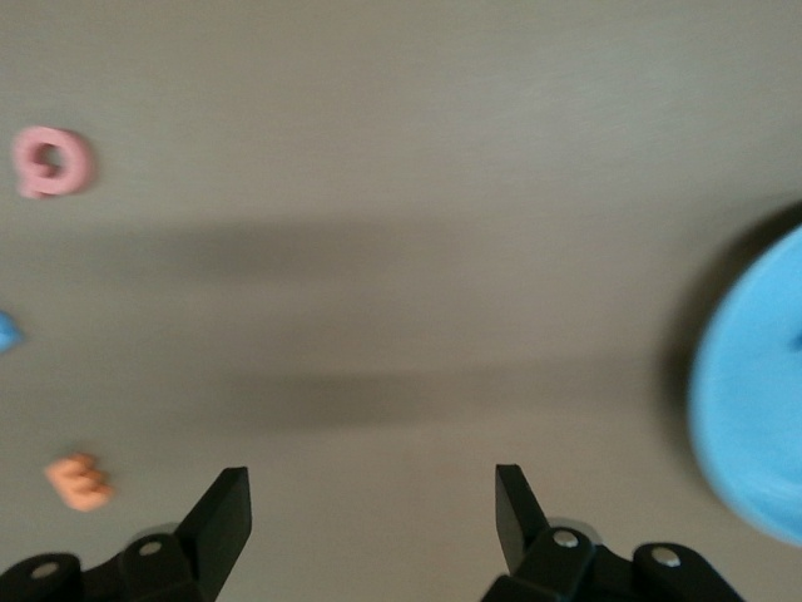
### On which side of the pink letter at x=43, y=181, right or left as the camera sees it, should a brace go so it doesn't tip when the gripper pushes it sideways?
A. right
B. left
B

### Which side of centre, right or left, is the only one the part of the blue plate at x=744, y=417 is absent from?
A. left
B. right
A

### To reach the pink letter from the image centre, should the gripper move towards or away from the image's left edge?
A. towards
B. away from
A

